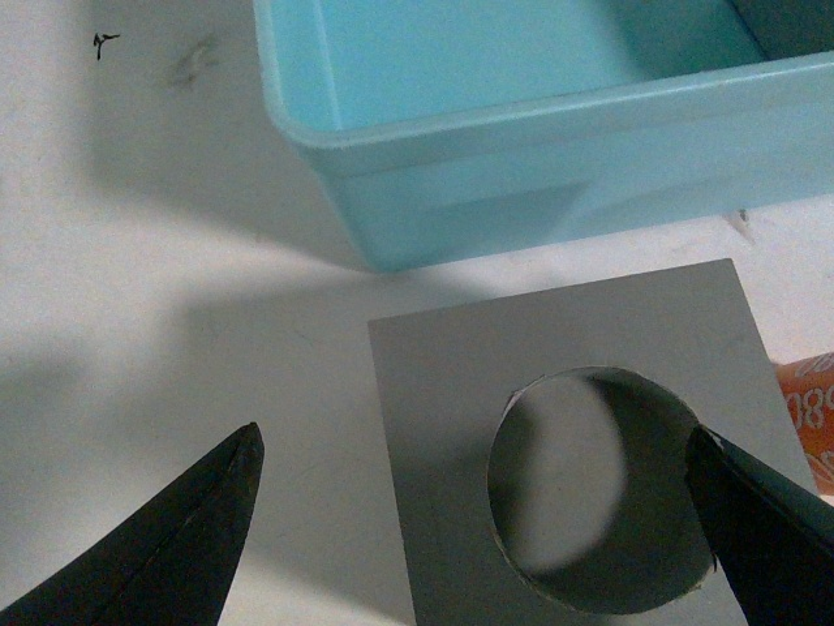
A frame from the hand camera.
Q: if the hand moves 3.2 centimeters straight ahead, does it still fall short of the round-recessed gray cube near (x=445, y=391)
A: No
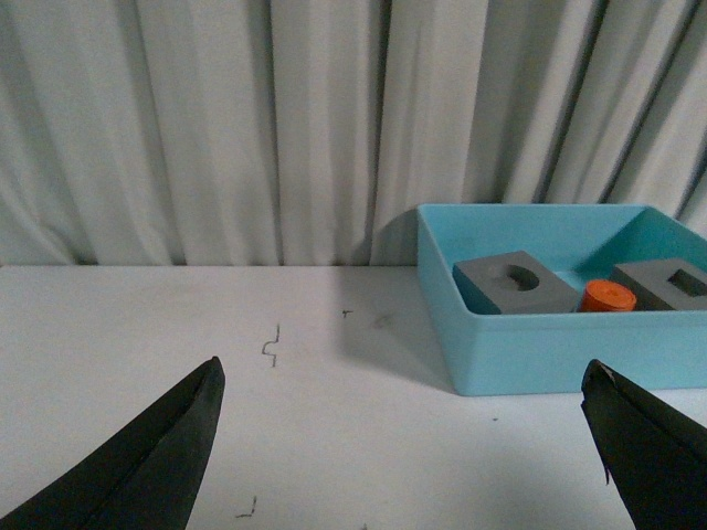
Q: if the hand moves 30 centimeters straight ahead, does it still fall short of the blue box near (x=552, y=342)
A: No
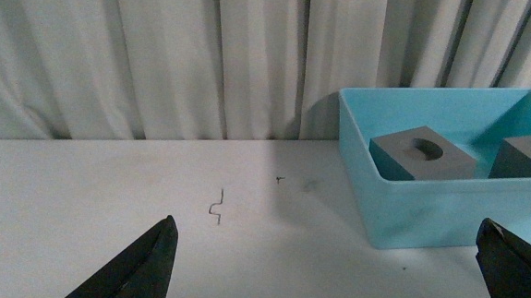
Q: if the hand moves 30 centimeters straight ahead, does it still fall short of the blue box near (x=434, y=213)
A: No
